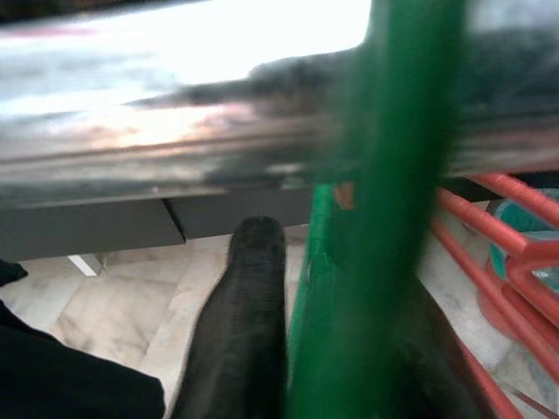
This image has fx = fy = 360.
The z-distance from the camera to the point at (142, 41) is 2.5 in.
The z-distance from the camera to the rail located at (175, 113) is 2.7 in.
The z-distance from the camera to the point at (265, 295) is 2.7 in.
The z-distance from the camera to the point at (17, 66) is 2.7 in.
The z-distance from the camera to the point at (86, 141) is 2.9 in.
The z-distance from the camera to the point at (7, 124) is 2.8 in.
